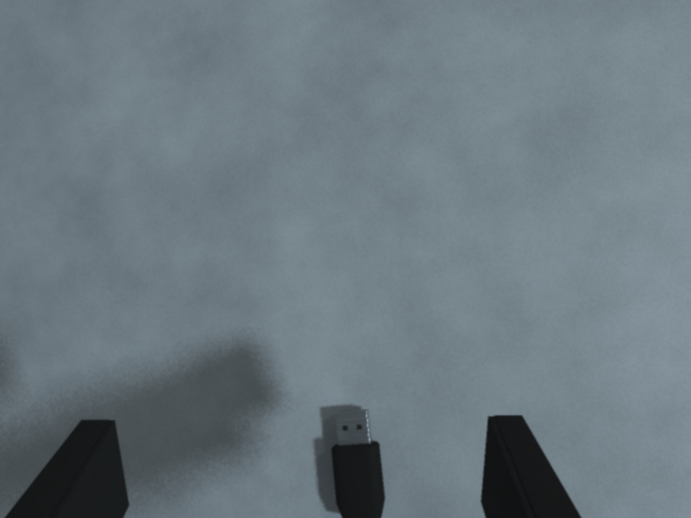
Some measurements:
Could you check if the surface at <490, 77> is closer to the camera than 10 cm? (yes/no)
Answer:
No.
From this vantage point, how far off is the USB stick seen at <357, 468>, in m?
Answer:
0.213 m.
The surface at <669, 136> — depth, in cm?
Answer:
21.5 cm.
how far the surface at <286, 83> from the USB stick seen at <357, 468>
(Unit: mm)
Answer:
156 mm.
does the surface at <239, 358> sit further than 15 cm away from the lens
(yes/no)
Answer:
Yes.
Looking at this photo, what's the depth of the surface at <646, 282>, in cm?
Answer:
21.1 cm.
